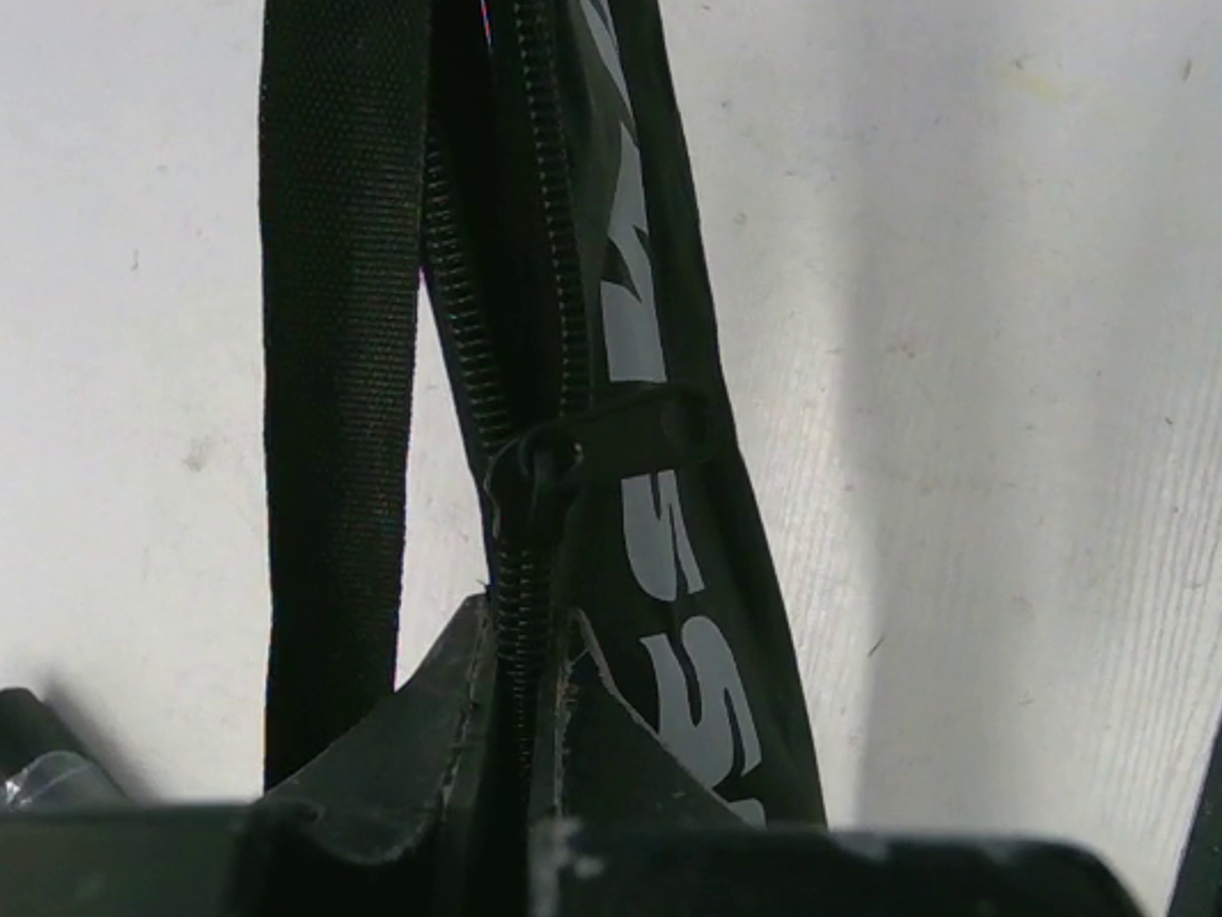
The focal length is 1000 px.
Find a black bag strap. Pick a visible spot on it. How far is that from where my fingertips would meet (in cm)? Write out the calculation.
Where the fingertips would meet: at (528, 623), depth ≈ 14.9 cm
Black bag strap: at (342, 292), depth ≈ 11.4 cm
Forward = object depth - fingertip depth = 11.4 - 14.9 = -3.5 cm
Right of the fingertips ≈ -2.0 cm
Down from the fingertips ≈ -4.2 cm
Straight-line distance = √(forward² + right² + down²) = √((-3.5)² + (-2.0)² + (-4.2)²) = 5.8 cm
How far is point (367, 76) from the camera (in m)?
0.109
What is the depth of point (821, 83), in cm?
36.1
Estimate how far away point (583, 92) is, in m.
0.134
